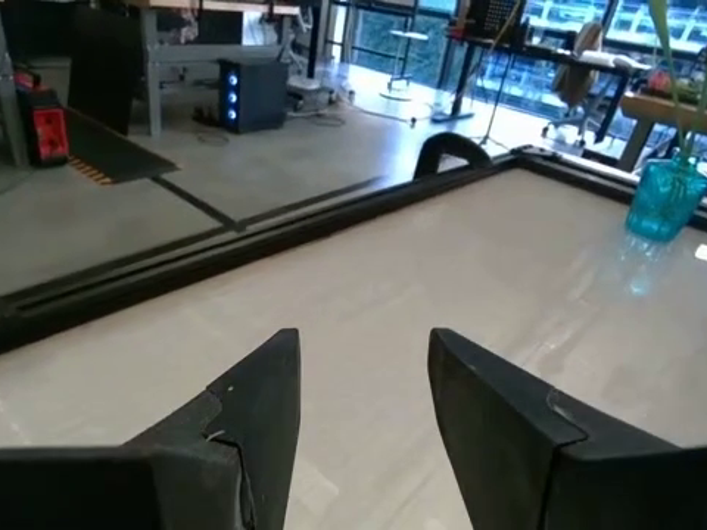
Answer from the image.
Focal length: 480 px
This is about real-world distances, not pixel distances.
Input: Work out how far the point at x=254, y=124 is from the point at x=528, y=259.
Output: about 3.37 meters
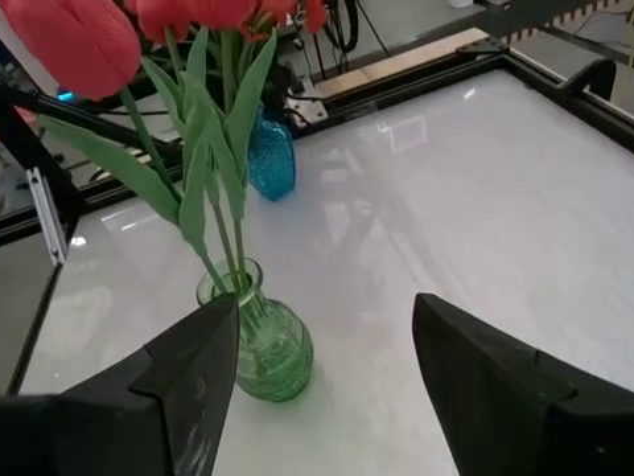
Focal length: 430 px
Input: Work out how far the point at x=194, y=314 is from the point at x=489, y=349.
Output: about 0.06 meters
